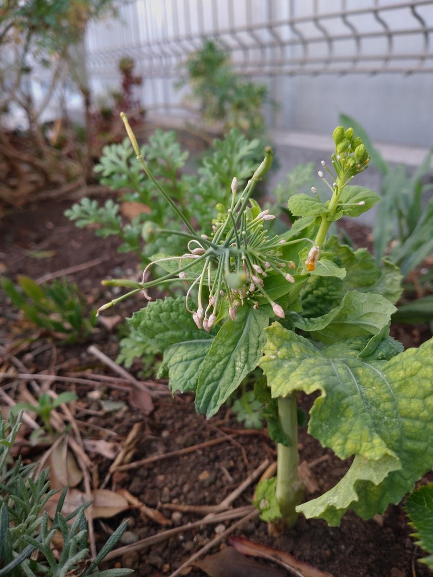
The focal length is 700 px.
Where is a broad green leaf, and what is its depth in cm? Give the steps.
Position in the image: (230, 358)
Opposite edges: (200, 411), (258, 308)
Size in the image = √((258 - 200)² + (411 - 308)²) = 118 px
Physical size ≈ 6.7 cm
Depth = focal length × physical size / size in the image = 700 × 6.7 / 118 = 39.7 cm
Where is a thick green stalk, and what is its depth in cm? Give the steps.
Position in the image: (288, 463)
Opposite edges: (288, 395), (289, 527)
Size in the image = √((289 - 288)² + (527 - 395)²) = 132 px
Physical size ≈ 8.5 cm
Depth = focal length × physical size / size in the image = 700 × 8.5 / 132 = 45.1 cm
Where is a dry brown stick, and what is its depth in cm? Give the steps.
Position in the image: (176, 531)
Opposite edges: (104, 557), (253, 507)
Size in the image = √((253 - 104)² + (557 - 507)²) = 157 px
Physical size ≈ 11.1 cm
Depth = focal length × physical size / size in the image = 700 × 11.1 / 157 = 49.5 cm
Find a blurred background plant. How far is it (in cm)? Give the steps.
Position in the image: (224, 91)
Opposite edges: (193, 54), (262, 135)
Size in the image = √((262 - 193)² + (135 - 54)²) = 106 px
Physical size ≈ 17.6 cm
Depth = focal length × physical size / size in the image = 700 × 17.6 / 106 = 116.2 cm
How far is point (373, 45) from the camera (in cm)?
101.2
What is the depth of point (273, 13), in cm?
120.7
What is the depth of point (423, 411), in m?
0.37
